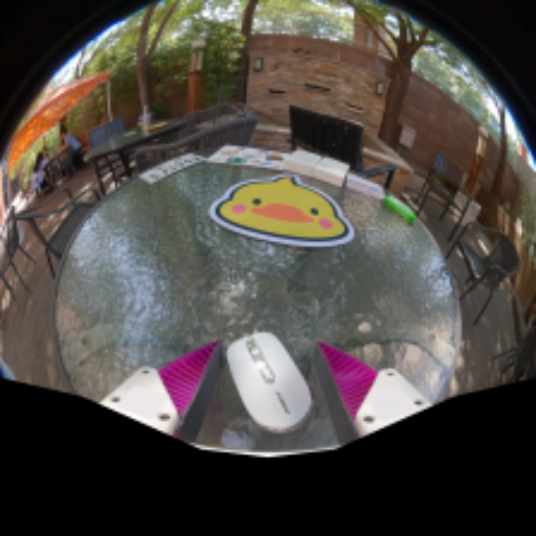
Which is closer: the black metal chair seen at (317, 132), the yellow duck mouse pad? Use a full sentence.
For the black metal chair seen at (317, 132) versus the yellow duck mouse pad, closer to the camera is the yellow duck mouse pad.
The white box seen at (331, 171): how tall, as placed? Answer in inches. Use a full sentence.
In this pose, the height of the white box seen at (331, 171) is 1 in.
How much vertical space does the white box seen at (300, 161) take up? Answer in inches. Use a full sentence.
As it sits, the white box seen at (300, 161) is 1 in tall.
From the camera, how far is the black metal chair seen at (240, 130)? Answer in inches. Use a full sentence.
Along the camera's viewing axis, the black metal chair seen at (240, 130) is 30 in out.
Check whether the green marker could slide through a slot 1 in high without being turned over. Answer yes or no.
yes
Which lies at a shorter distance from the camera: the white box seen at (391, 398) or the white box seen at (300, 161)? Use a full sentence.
Of the white box seen at (391, 398) and the white box seen at (300, 161), nearest the camera position is the white box seen at (391, 398).
